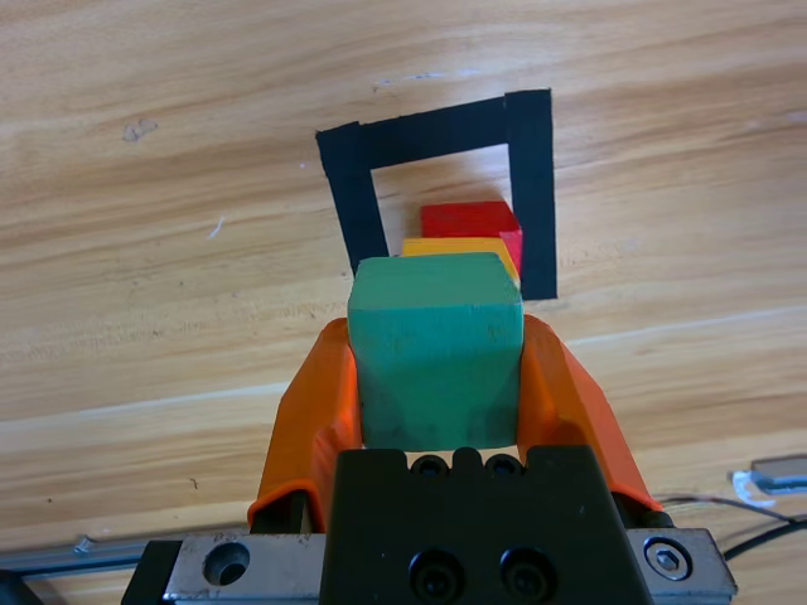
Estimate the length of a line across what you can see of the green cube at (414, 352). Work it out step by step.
Real size: about 3.9 cm
Edges: (353, 352), (522, 352)
Size in pixels = 522 - 353 = 169 px
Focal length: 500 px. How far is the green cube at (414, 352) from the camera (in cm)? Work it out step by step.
Distance from the camera = focal length * real size / size in pixels = 500 * 3.9 / 169 = 11.5 cm
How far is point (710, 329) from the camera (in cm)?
26.6
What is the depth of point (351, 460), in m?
0.08
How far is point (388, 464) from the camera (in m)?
0.08
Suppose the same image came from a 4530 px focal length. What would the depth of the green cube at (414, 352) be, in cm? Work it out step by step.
Distance from the camera = focal length * real size / size in pixels = 4530 * 3.9 / 169 = 104.5 cm
